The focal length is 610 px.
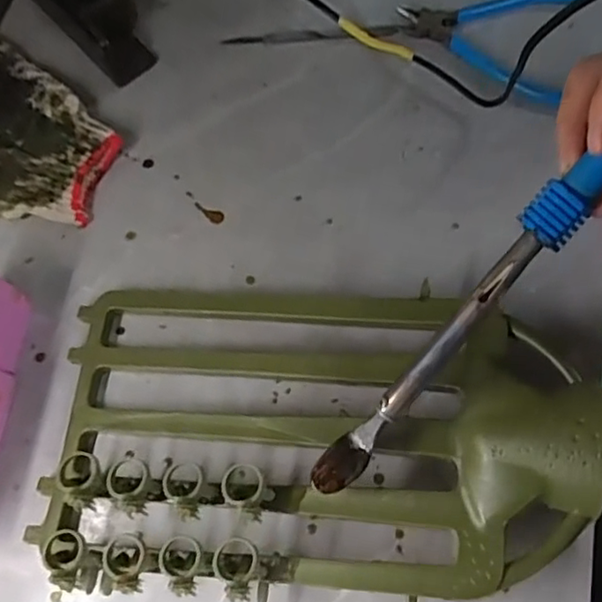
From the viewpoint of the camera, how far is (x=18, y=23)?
58.2 cm

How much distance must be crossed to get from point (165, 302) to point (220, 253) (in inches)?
2.18

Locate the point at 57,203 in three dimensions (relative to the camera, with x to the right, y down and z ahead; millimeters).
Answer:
(-176, -69, 490)

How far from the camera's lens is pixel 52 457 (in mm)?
414

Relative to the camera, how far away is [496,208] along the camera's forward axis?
0.444m

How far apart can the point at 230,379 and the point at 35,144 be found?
0.821 ft

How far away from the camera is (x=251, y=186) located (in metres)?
0.483

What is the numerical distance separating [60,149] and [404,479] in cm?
35.8

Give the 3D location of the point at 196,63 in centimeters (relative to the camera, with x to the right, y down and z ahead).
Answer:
(-8.1, -19.1, 53.9)

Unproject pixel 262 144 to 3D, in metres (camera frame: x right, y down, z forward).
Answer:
(-0.027, -0.118, 0.494)

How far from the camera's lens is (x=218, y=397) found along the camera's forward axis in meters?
0.419

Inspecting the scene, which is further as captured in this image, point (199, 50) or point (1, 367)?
point (199, 50)

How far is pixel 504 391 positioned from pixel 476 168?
19.3 centimetres

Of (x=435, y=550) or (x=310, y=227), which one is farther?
(x=310, y=227)

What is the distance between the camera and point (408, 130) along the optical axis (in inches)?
18.98

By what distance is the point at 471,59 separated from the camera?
1.649 feet

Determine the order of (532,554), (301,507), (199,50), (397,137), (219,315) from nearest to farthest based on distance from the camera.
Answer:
(532,554) → (301,507) → (219,315) → (397,137) → (199,50)

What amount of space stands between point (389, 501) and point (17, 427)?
258 mm

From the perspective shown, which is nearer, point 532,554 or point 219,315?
point 532,554

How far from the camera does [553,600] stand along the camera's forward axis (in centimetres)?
33.0

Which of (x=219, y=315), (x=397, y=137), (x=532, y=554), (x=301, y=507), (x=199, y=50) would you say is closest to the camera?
(x=532, y=554)

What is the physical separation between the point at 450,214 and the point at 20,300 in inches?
12.01

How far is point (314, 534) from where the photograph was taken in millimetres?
376
